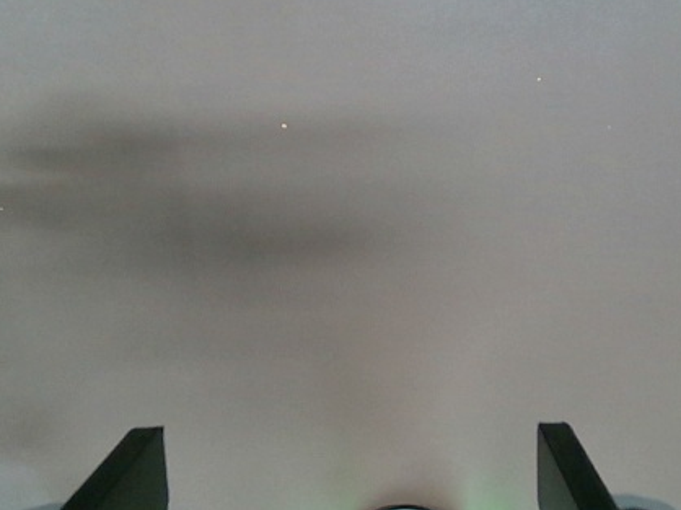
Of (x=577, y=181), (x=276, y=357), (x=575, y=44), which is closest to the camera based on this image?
(x=575, y=44)

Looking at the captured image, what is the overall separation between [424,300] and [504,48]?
26.5cm

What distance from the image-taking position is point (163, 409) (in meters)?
0.747

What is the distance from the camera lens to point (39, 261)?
699 millimetres

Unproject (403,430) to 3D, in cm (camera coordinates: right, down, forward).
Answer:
(7.1, 19.5, 71.6)

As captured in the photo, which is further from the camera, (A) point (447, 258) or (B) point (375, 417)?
(B) point (375, 417)

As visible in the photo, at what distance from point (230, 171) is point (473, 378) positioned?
33.6cm

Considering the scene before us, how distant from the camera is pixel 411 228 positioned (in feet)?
2.068

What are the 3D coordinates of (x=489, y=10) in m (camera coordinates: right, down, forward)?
(0.135, -0.221, 0.546)

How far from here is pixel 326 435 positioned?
0.731m

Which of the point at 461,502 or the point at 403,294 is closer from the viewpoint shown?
the point at 403,294

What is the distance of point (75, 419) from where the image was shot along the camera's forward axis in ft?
2.517

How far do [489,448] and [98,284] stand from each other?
1.520 ft

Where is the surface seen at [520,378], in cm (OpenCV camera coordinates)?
(19.4, 13.3, 67.4)

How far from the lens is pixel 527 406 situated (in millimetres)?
685

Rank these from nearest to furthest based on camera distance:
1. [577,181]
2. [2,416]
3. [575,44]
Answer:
1. [575,44]
2. [577,181]
3. [2,416]

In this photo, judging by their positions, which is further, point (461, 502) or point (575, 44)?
point (461, 502)

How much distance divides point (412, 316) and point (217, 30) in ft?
1.129

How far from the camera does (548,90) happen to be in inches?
22.20

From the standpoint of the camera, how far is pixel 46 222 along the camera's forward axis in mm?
681

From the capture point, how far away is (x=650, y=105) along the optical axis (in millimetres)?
555

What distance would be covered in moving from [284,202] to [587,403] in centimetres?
38.9

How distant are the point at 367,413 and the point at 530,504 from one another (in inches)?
8.64
